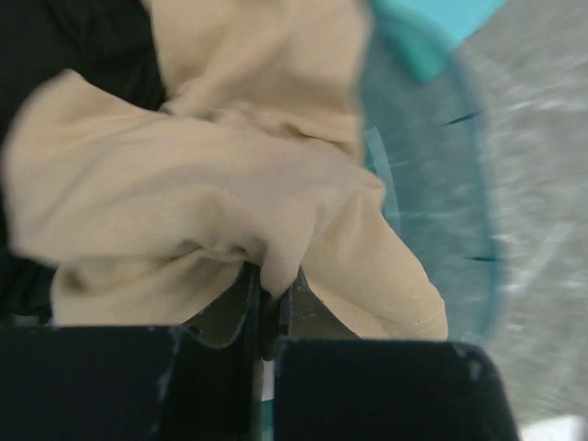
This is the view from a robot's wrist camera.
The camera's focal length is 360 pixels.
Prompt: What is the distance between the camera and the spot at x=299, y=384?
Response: That's 3.1 centimetres.

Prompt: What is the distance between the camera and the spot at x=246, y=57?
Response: That's 19.1 centimetres.

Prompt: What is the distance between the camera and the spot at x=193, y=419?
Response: That's 4.3 centimetres.

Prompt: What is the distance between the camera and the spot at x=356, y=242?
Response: That's 14.6 centimetres.

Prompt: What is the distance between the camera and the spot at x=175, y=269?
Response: That's 13.2 centimetres.

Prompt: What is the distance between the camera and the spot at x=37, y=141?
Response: That's 16.4 centimetres.

